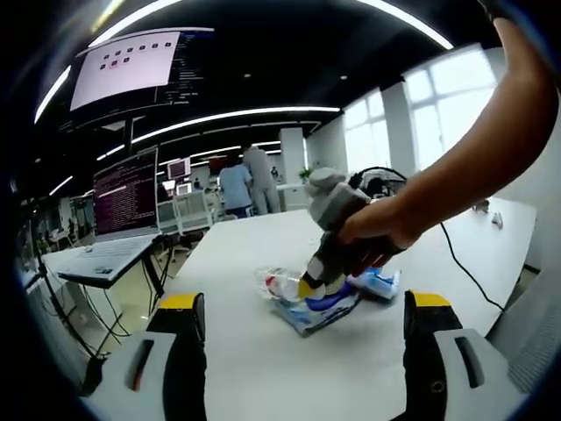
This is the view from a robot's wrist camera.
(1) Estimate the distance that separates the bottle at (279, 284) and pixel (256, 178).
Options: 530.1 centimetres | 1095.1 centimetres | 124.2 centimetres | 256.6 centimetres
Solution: 256.6 centimetres
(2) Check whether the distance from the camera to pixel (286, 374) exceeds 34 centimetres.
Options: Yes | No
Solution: No
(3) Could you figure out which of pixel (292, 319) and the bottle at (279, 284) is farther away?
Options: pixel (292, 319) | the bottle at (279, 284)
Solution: the bottle at (279, 284)
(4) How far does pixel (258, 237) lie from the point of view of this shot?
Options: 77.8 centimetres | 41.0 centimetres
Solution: 77.8 centimetres
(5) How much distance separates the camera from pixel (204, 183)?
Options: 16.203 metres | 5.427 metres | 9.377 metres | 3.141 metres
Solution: 5.427 metres
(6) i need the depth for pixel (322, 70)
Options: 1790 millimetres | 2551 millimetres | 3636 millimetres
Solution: 2551 millimetres
